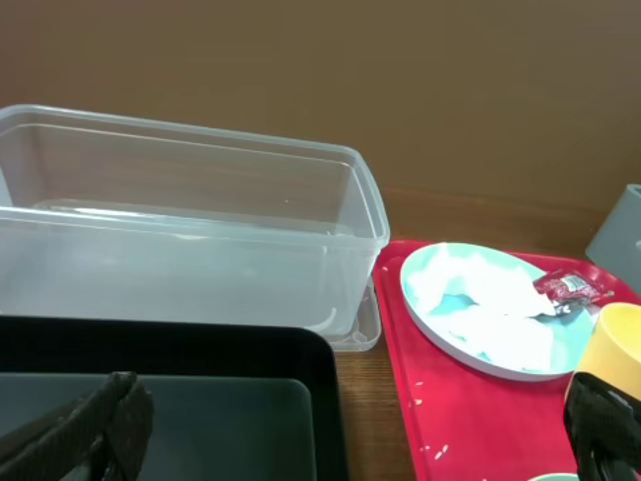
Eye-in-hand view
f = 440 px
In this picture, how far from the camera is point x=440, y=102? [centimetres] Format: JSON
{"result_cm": 58.0}
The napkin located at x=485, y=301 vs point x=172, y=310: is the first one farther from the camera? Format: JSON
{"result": true}
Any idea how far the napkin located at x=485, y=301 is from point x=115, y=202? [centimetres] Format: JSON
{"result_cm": 37.7}
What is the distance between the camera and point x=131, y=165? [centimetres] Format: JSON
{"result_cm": 43.4}
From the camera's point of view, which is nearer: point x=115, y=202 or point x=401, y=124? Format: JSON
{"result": "point x=115, y=202"}
